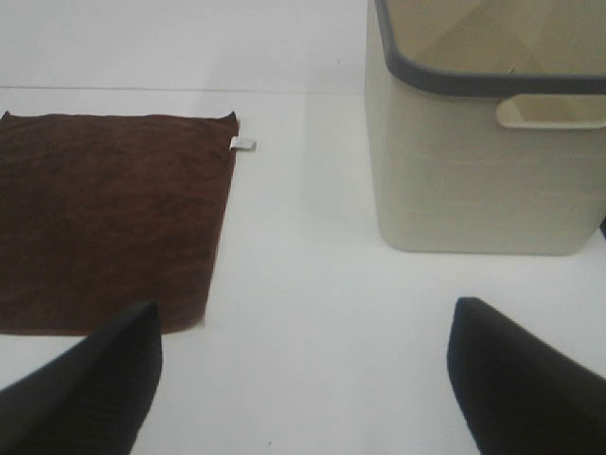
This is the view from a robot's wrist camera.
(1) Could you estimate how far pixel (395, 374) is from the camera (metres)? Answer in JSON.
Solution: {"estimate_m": 0.408}
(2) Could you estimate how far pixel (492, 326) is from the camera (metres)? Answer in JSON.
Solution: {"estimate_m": 0.100}
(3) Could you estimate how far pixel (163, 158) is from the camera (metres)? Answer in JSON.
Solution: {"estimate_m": 0.591}
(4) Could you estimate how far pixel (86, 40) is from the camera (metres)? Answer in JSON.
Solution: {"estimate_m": 0.795}
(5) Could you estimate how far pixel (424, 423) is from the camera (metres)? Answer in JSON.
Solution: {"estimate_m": 0.381}
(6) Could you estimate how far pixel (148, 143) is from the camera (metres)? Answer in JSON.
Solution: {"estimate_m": 0.611}
